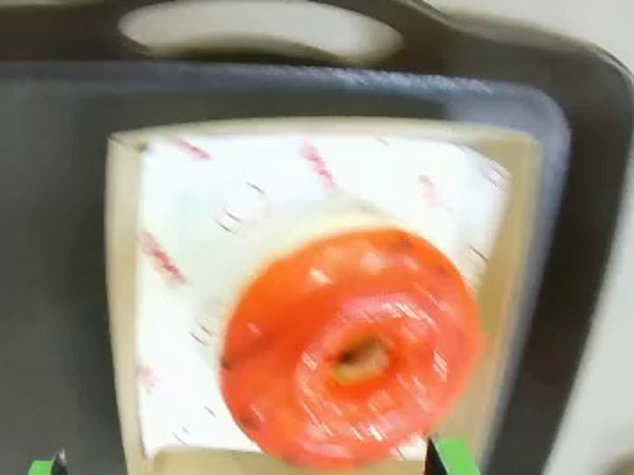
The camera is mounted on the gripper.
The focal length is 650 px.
What's the camera's distance to pixel (6, 13)?
17.0 centimeters.

Looking at this photo, what's the depth of pixel (531, 6)?
23.9 centimeters.

Depth to the red donut seen at (350, 347), please.
21.0 centimeters.

